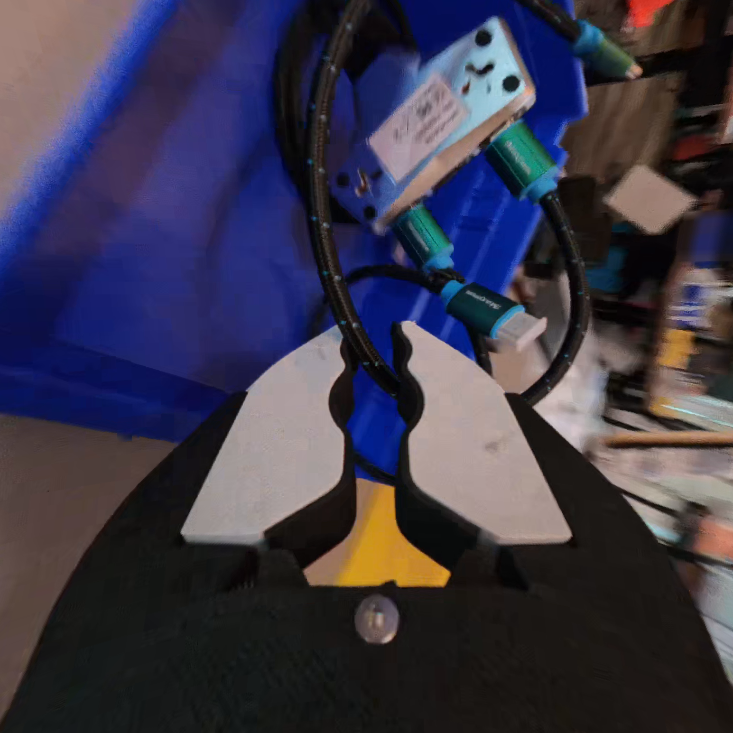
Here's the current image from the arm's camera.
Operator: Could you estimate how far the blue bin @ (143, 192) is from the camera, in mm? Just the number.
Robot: 173
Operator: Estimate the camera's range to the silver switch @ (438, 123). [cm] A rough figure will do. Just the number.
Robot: 14
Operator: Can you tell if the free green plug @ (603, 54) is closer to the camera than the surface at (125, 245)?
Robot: Yes.
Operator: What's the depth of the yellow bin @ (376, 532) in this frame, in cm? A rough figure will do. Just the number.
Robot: 38
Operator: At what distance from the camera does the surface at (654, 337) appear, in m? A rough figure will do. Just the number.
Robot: 3.03
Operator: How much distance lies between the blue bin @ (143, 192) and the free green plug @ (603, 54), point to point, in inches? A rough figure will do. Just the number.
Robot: 8
